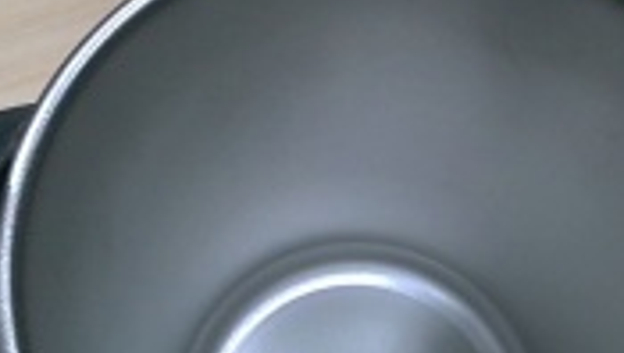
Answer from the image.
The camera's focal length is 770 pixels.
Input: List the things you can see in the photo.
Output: A round grey metallic container, a dark part at its left side, and a light wood-coloured surface.
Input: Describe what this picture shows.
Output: A close-up view looking down into a round grey metallic container with a shiny rim, with a light wooden-looking surface in the top left corner.
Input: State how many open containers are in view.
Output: One
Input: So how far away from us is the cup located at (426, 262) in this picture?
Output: Approx. 11.3 cm.
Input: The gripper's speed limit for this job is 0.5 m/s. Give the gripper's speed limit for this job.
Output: 0.5 m/s
